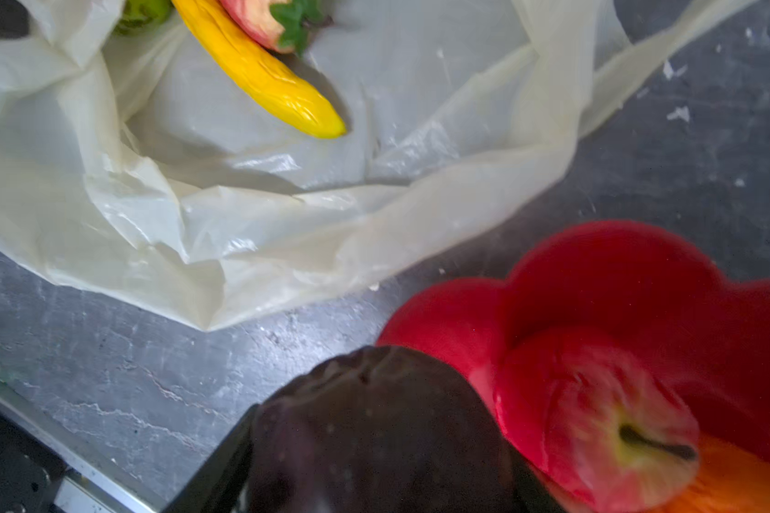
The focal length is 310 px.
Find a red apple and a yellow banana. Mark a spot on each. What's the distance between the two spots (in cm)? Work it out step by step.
Red apple: pixel (596, 423), depth ≈ 11.6 cm
Yellow banana: pixel (260, 74), depth ≈ 17.8 cm
Gap across the image ≈ 21.5 cm
Depth gap = 17.8 − 11.6 = 6.2 cm
Total distance = √(gap across the image² + depth gap²) = √(21.5² + 6.2²) = 22.4 cm
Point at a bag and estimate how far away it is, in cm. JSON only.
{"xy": [126, 175], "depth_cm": 16.8}
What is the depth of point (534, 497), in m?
0.06
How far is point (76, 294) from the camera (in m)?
0.23
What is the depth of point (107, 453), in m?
0.22
